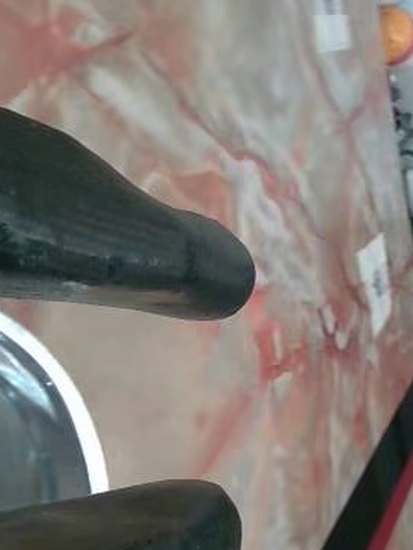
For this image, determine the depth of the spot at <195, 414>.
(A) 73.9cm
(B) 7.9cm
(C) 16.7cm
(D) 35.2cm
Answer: D
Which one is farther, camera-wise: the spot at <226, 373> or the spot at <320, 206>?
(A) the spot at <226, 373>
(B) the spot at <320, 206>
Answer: B
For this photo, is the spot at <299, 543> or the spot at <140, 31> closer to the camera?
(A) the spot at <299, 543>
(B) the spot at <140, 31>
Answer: B
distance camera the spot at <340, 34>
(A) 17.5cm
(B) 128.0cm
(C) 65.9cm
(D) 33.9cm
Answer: C
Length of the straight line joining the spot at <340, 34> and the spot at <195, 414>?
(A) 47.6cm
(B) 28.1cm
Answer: A
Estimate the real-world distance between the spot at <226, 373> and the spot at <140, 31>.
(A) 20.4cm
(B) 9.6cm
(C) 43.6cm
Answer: A
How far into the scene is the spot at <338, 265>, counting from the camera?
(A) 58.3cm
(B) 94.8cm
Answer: A
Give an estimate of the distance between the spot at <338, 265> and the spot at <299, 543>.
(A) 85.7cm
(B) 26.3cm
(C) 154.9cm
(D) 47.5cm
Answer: B
